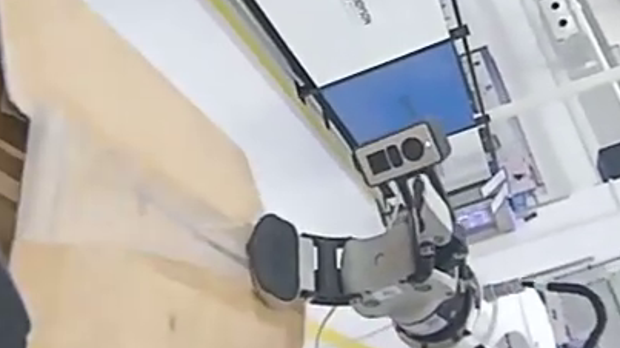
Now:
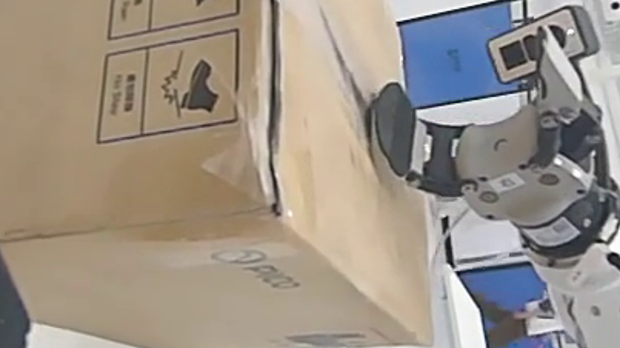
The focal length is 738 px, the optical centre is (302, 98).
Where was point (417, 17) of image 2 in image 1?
[360, 72]
